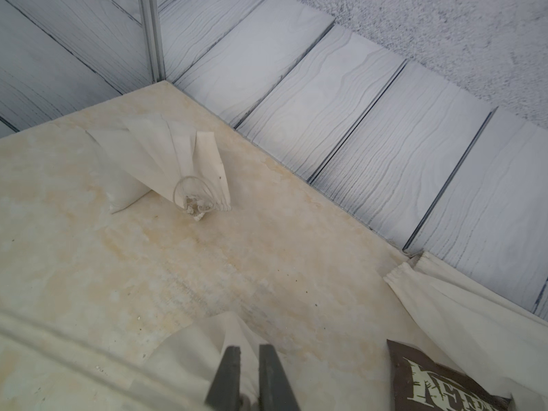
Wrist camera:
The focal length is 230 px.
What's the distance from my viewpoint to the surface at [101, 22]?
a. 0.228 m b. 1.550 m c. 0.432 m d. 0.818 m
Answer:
c. 0.432 m
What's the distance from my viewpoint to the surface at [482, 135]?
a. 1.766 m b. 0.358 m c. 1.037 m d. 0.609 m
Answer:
b. 0.358 m
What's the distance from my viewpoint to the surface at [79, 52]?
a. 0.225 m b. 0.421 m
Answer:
b. 0.421 m
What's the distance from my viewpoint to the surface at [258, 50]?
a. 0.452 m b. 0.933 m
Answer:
a. 0.452 m
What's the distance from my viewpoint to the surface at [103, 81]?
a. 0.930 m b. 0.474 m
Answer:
b. 0.474 m
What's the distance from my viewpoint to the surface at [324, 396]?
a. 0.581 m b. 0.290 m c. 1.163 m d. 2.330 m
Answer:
b. 0.290 m
